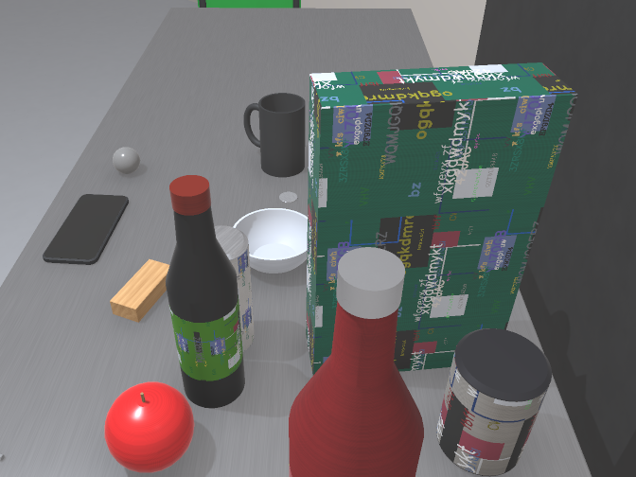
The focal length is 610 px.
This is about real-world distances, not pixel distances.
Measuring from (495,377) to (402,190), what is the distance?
159mm

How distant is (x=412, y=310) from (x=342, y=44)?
915mm

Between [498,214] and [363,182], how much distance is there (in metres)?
0.121

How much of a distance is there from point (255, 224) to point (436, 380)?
29.4 cm

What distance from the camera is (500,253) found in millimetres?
529

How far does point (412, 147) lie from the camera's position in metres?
0.451

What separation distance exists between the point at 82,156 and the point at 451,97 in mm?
679

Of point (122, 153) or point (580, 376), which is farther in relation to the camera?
point (580, 376)

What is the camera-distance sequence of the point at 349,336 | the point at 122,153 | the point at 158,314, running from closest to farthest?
the point at 349,336
the point at 158,314
the point at 122,153

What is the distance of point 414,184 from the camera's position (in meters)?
0.471

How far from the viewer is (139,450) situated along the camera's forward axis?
475 millimetres

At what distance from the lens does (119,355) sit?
617 mm

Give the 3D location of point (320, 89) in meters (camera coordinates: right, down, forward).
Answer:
(0.002, -0.109, 0.443)

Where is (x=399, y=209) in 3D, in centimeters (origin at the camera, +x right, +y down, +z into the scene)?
(6.5, -2.3, 48.5)

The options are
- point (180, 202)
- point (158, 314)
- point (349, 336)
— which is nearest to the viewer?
point (349, 336)

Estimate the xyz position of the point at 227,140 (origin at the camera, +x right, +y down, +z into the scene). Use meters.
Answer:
(-0.147, -0.159, 0.979)

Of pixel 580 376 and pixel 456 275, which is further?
pixel 580 376

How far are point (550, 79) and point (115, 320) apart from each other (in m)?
0.488

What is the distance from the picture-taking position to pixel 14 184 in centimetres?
247.0

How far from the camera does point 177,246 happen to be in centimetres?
47.7

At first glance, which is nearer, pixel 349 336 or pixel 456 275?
pixel 349 336

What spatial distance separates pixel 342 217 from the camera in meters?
0.481

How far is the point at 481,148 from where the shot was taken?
1.509 ft
